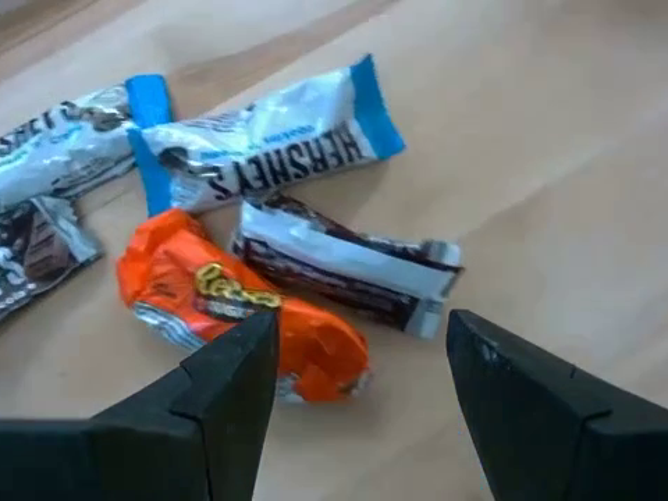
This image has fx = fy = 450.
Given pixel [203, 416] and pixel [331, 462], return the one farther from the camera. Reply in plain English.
Pixel [331, 462] is more distant.
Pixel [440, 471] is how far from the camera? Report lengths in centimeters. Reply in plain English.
Somewhere near 13.5 centimetres.
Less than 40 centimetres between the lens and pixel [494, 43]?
Yes.
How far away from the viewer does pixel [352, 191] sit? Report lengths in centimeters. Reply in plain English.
It's 15.6 centimetres away.
